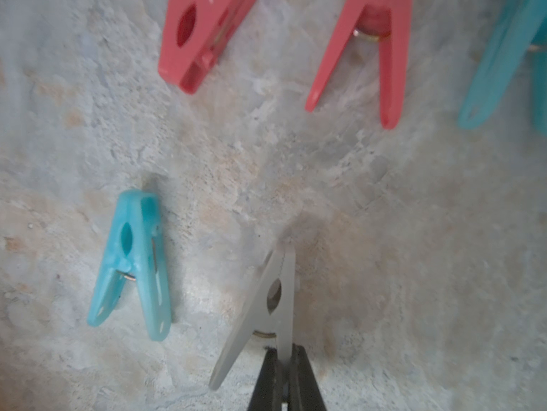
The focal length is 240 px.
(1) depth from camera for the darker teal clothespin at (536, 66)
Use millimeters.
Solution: 76
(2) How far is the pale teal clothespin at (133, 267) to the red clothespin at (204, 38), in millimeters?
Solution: 76
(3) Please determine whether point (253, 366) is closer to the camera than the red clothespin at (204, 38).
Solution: nope
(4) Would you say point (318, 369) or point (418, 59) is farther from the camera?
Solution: point (318, 369)
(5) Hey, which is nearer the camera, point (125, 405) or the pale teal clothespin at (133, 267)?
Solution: pale teal clothespin at (133, 267)
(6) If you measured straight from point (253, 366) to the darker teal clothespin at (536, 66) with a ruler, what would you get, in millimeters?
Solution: 148
